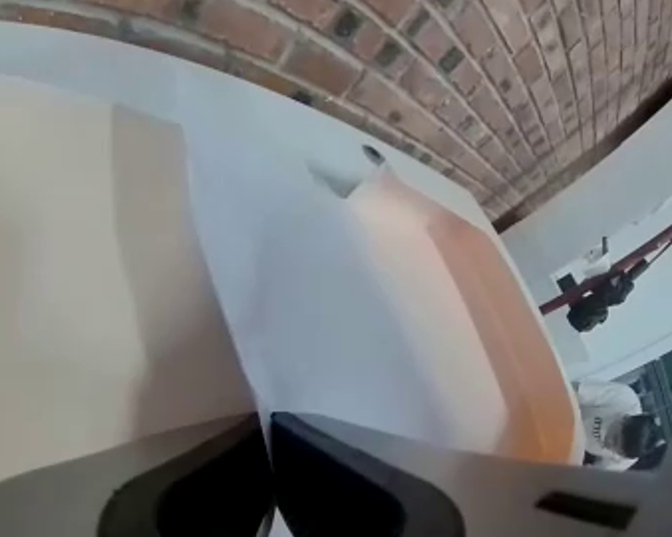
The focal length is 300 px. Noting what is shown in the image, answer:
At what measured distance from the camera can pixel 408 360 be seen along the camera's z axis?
0.230 metres

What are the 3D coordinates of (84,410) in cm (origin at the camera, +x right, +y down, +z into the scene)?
(-8.8, 5.3, 7.8)

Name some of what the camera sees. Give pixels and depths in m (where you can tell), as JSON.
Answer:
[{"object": "folder", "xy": [16, 277]}, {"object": "paper", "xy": [317, 285], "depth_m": 0.205}]

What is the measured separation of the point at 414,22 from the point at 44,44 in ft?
1.367

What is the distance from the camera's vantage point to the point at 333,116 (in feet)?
1.404

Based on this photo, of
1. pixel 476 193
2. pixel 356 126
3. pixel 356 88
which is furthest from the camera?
pixel 476 193

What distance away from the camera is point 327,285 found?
0.211 m

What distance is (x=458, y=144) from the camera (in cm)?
63.7

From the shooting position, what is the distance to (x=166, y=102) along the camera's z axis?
197 mm

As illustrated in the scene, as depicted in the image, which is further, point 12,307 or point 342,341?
point 342,341

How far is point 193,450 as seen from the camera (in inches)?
2.84

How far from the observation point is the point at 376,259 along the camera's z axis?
0.891ft

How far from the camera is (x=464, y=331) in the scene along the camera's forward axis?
0.318 meters

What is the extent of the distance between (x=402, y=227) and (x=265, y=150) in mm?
171

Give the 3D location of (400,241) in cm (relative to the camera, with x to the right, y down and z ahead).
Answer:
(6.9, -2.8, 32.1)

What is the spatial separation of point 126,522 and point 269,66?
40.5cm

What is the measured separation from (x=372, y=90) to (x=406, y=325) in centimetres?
35.1

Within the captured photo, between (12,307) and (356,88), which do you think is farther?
(356,88)
